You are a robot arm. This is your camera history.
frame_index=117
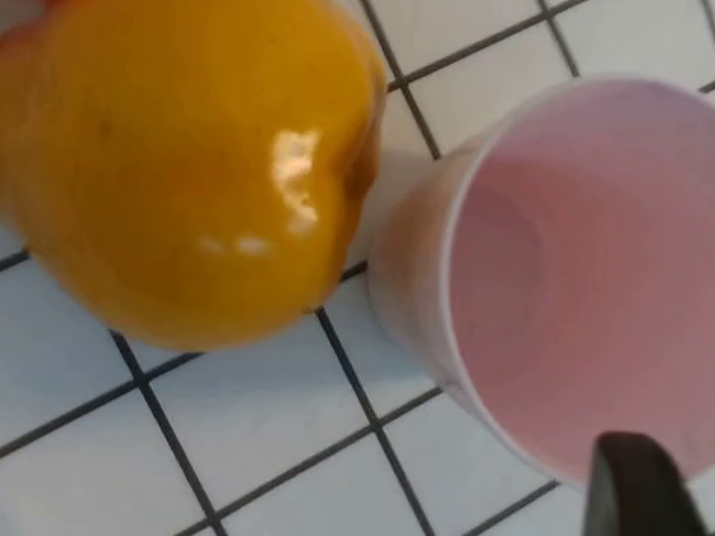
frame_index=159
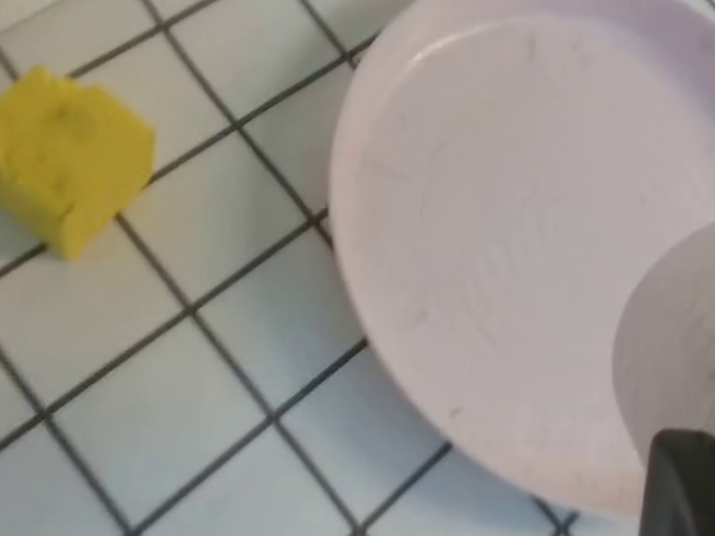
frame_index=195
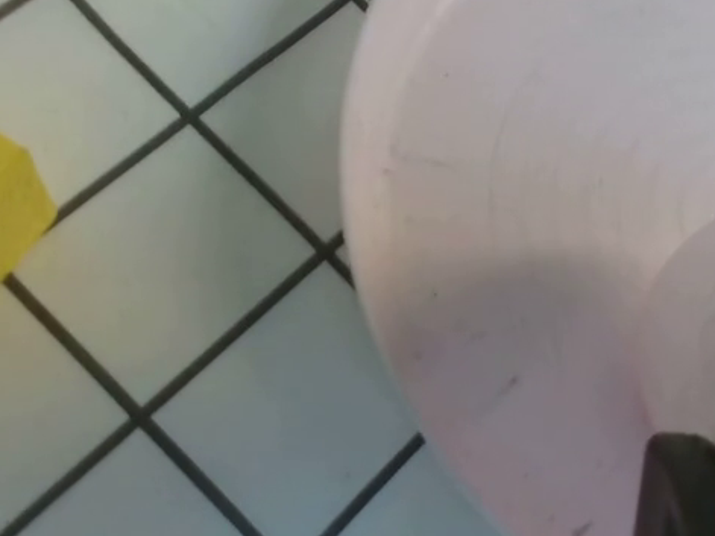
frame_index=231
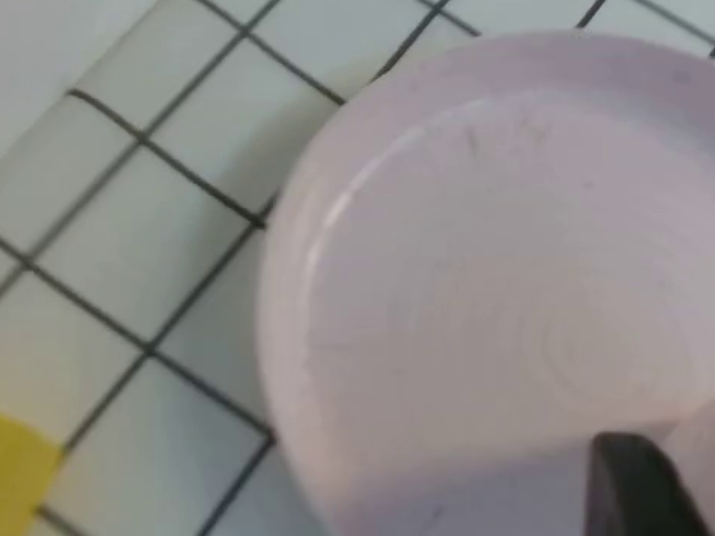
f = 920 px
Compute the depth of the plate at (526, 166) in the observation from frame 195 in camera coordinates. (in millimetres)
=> Looks like 203 millimetres.
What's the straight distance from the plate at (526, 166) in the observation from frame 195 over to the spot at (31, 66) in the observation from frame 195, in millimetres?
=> Close to 107 millimetres.
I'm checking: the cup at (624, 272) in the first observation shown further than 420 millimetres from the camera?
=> No.
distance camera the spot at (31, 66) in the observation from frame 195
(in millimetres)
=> Depth: 196 millimetres.
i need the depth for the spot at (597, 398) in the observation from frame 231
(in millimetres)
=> The spot at (597, 398) in the observation from frame 231 sits about 251 millimetres away.
